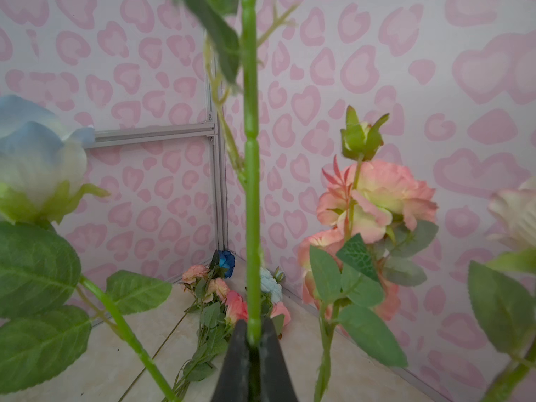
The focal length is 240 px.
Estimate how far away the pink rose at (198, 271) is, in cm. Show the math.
Real span ≈ 7.0 cm
Endpoints: (182, 279), (207, 267)
Apparent span = sqrt((207 - 182)^2 + (279 - 267)^2) = 28 px
Distance = focal length * real span / apparent span = 240 * 7.0 / 28 = 60.0 cm
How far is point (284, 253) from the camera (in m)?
0.659
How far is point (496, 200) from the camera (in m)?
0.167
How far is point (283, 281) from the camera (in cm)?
68.2
